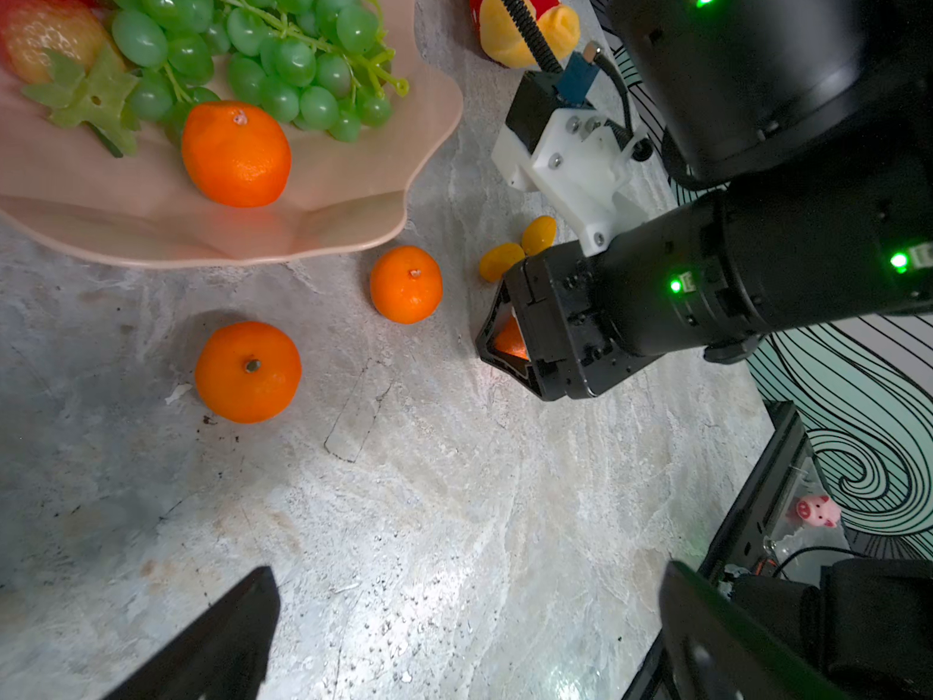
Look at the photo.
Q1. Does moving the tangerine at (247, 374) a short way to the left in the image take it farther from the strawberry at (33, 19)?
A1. no

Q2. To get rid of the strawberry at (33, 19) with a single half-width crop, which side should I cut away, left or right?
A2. left

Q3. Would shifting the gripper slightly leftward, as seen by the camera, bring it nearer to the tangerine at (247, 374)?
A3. yes

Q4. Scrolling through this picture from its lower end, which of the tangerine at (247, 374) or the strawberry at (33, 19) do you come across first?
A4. the tangerine

